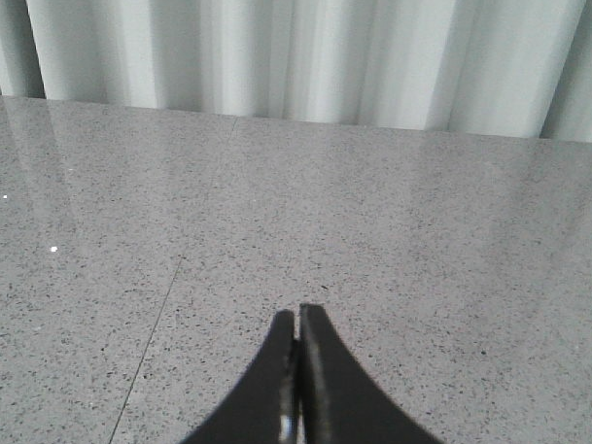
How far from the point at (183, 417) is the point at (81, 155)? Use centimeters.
37.3 cm

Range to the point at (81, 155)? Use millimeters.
553 mm

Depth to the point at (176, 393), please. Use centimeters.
30.2 cm

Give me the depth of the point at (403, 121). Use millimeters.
702 mm

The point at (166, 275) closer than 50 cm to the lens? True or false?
true

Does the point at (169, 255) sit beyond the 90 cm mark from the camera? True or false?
false

